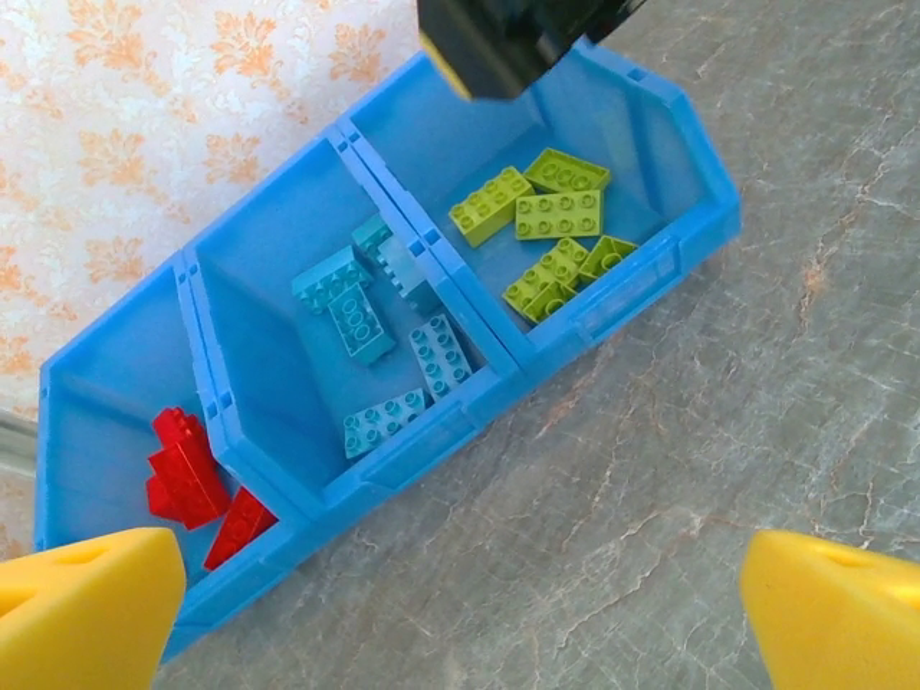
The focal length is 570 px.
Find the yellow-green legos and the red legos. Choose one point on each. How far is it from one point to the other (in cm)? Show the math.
Yellow-green legos: at (558, 217), depth ≈ 40.6 cm
Red legos: at (184, 467), depth ≈ 41.8 cm
Offset in the image plane ≈ 33.0 cm
Depth offset = 41.8 − 40.6 = 1.2 cm
Total distance = √(offset in the image plane² + depth offset²) = √(33.0² + 1.2²) = 33.0 cm
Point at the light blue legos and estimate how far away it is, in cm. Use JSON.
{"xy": [351, 311], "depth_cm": 44.5}
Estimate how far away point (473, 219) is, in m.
0.438
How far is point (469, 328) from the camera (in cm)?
30.9
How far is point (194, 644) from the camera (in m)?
0.396
